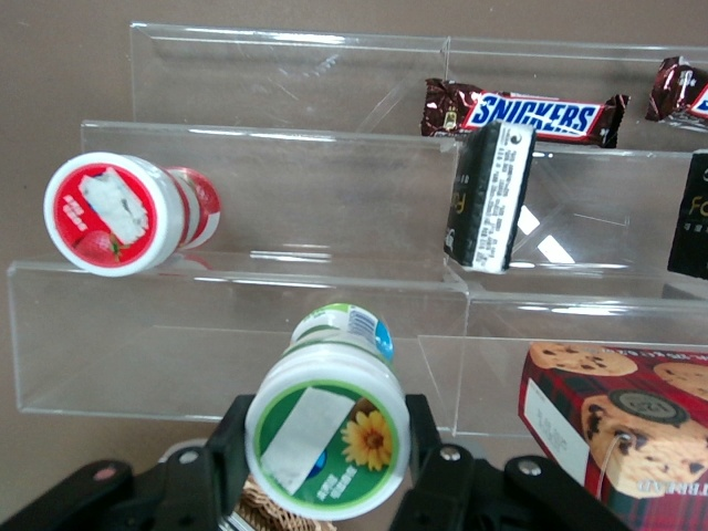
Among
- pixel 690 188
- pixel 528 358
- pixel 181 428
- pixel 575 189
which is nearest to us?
pixel 528 358

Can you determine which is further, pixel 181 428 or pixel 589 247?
pixel 181 428

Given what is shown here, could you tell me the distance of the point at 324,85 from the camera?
33.8 cm

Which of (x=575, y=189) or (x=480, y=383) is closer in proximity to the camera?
(x=480, y=383)

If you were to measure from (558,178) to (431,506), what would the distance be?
29.8 centimetres

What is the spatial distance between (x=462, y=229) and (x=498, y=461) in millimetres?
267

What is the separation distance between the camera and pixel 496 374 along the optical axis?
225mm

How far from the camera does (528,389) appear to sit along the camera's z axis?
0.671 ft

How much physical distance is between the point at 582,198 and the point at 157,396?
1.048 feet

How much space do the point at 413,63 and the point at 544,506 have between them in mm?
326

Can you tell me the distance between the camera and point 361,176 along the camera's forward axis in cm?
32.5

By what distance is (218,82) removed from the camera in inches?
13.27

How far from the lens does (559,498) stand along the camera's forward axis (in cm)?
8.8

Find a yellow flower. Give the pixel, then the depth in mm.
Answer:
[365,439], 134 mm

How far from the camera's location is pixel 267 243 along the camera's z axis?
338mm

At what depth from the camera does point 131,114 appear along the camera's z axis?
1.119 feet

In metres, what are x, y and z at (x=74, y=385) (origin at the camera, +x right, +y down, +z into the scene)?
(-0.150, 0.063, 0.222)

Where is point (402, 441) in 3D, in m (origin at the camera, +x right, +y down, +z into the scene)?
(0.014, 0.056, 0.134)
